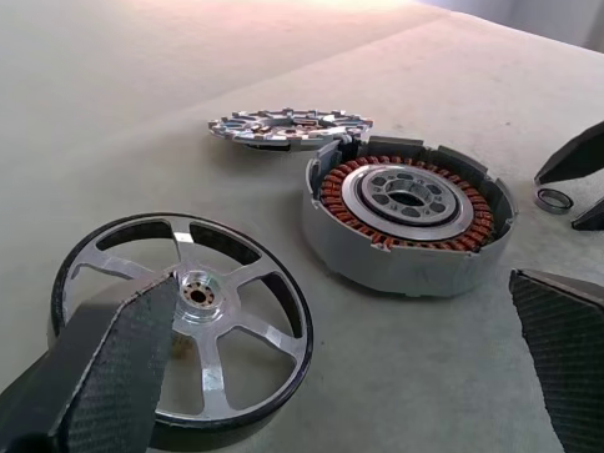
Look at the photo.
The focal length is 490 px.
**Find the real distance, not the image one, between pixel column 432, row 56 and the spoked rotor @ column 186, row 316. (Unit: centimeters) A rough figure will do. Answer in JSON.**
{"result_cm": 42}

